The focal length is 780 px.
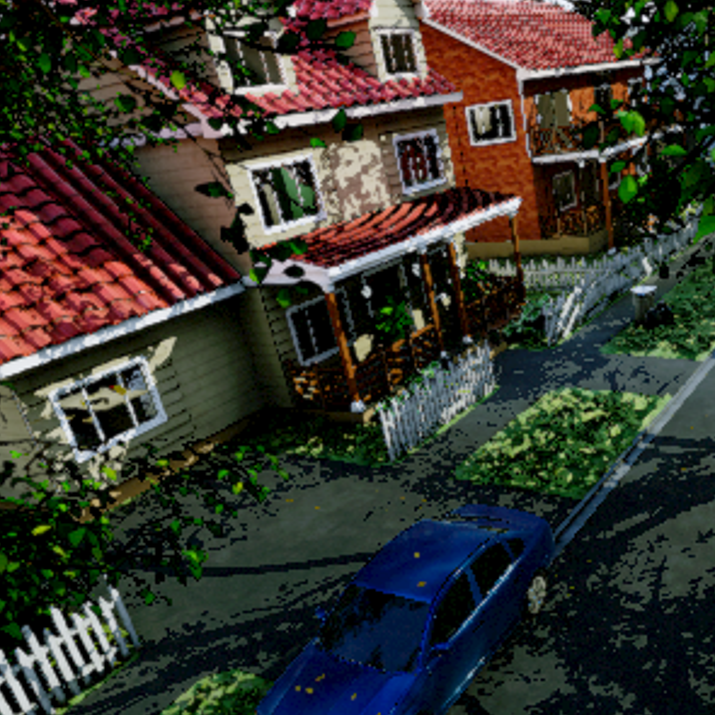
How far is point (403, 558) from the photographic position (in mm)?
9032

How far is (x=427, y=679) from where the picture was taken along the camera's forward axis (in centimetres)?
779

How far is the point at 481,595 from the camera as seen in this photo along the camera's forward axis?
8.66 m

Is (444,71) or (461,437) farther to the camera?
(444,71)

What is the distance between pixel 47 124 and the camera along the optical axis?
29.9 feet

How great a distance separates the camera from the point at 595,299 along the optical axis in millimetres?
22090

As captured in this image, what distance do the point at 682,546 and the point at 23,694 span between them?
8.67m

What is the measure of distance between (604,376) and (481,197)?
6.84 meters

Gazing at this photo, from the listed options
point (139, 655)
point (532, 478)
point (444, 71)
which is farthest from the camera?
point (444, 71)

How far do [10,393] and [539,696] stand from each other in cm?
1062

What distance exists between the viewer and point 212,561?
42.5ft

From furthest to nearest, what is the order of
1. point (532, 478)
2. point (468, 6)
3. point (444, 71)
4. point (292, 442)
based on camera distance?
point (468, 6), point (444, 71), point (292, 442), point (532, 478)

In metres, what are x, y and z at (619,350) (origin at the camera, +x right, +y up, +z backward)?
(6.55, 0.21, -18.72)

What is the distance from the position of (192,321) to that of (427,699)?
36.7 feet

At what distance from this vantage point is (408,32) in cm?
2123

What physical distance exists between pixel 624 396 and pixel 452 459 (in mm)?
4128

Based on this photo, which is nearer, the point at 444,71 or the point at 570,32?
the point at 444,71

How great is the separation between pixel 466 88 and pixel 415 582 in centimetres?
2568

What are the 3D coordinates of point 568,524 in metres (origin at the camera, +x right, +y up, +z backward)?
(3.30, -2.61, -11.59)

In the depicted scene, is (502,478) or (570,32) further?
(570,32)

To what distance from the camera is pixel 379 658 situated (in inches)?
320

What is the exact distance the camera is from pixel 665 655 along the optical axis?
8227 millimetres

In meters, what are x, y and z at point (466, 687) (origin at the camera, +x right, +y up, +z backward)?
(1.22, -3.74, -8.37)
